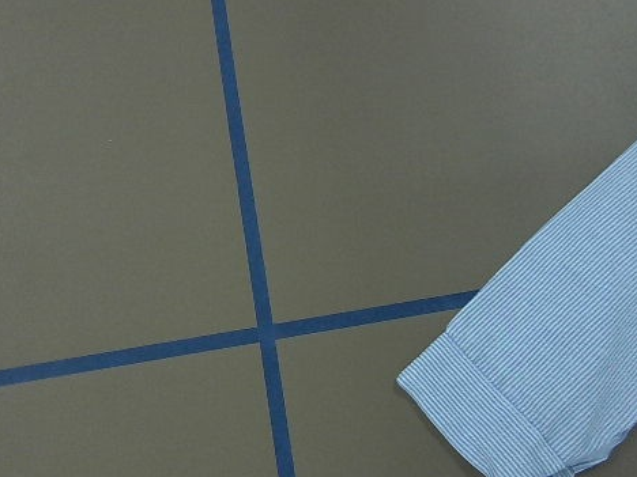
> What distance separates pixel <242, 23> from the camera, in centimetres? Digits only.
46.1
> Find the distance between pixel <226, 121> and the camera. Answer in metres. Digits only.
0.439
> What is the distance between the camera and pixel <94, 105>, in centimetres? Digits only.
44.3
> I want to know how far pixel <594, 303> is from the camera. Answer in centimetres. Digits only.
40.0
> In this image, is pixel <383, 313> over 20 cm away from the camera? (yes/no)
Yes
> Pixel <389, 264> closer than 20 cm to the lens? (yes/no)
No
